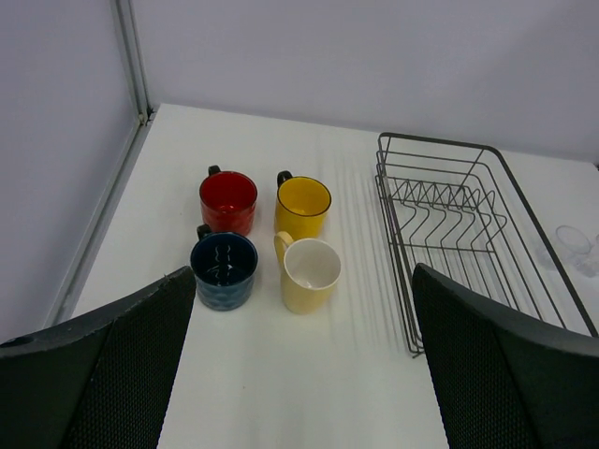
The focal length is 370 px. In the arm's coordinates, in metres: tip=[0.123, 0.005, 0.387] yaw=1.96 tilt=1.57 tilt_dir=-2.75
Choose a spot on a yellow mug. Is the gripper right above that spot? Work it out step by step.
Yellow mug: at (309, 261)
Where the gripper would land: (252, 441)
Error right in the image ≈ 0.062 m
Error up in the image ≈ 0.228 m
Image right, in the arm's axes = (cos(yaw), sin(yaw)) = (cos(1.96), sin(1.96)) = (-0.379, 0.925)
Image up, in the arm's axes = (-sin(yaw), cos(yaw)) = (-0.925, -0.379)
Move = error right × image right + error up × image up = 0.062 × (-0.379, 0.925) + 0.228 × (-0.925, -0.379) = (-0.234, -0.029) m
Goal = tip + move = (0.123, 0.005) + (-0.234, -0.029) = (-0.111, -0.024) m
Distance to move = √((-0.234)² + (-0.029)²) = 0.236 m
Lined up (within 0.02 m)? 0.236 ≥ 0.02, so no
